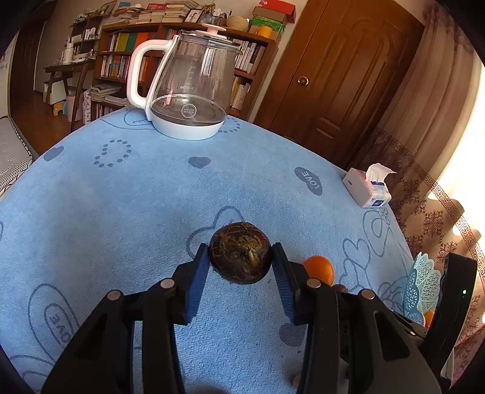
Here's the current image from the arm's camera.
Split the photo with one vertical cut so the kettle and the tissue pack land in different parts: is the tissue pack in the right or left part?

right

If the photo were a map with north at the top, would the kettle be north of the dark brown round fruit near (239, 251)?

yes

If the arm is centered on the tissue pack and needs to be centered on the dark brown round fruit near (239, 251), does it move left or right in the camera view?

left

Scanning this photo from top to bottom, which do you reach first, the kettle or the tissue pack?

the kettle

